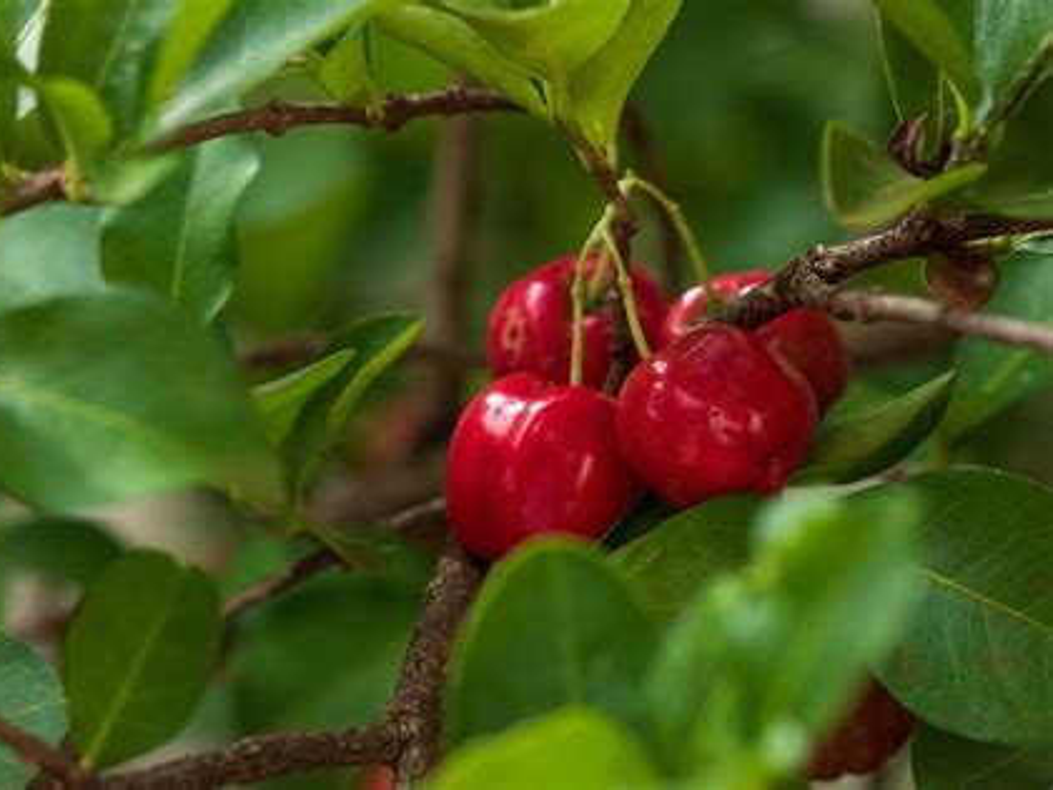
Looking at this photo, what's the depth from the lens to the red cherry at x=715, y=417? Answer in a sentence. The red cherry at x=715, y=417 lies at roughly 33.1 centimetres from the camera.
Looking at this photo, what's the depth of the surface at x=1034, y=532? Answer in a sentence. The surface at x=1034, y=532 lies at roughly 33.5 centimetres from the camera.
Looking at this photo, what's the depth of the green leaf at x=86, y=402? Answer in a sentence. The green leaf at x=86, y=402 lies at roughly 27.6 centimetres from the camera.
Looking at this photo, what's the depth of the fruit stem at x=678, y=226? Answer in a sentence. The fruit stem at x=678, y=226 lies at roughly 36.1 centimetres from the camera.
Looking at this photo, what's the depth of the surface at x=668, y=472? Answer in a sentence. The surface at x=668, y=472 lies at roughly 33.4 centimetres from the camera.
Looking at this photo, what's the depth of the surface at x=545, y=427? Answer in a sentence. The surface at x=545, y=427 lies at roughly 34.0 centimetres from the camera.
